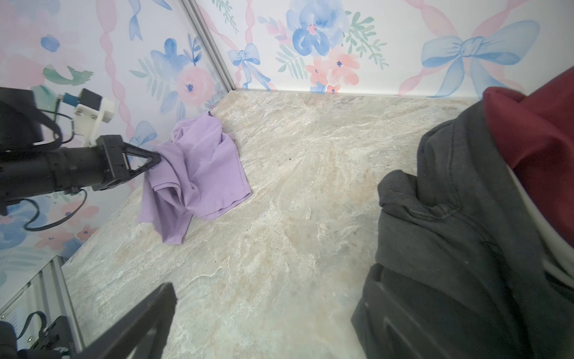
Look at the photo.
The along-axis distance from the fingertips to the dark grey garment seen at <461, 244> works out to 66 mm.
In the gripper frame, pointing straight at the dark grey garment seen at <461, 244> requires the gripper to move down.
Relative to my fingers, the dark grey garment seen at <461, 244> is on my right.
